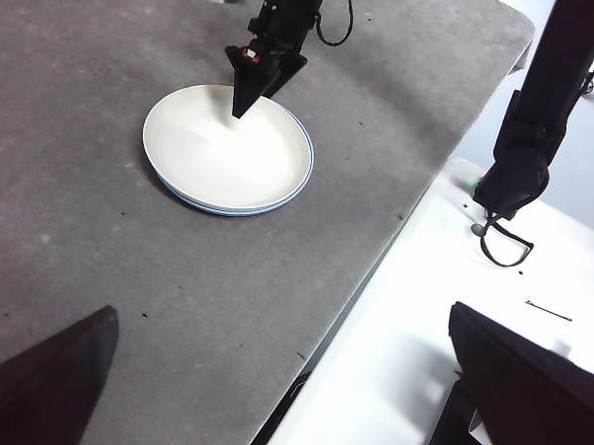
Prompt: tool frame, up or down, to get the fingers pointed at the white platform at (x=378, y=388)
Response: down

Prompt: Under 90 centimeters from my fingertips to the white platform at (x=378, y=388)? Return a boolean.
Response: True

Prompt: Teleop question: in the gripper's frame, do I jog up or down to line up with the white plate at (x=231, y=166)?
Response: down

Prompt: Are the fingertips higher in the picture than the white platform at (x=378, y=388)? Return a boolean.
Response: True

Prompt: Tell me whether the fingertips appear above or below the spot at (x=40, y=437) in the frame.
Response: Above

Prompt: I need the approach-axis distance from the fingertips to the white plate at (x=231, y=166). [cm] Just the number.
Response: 43.1

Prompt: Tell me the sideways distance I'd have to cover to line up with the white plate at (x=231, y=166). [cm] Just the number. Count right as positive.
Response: -6.8

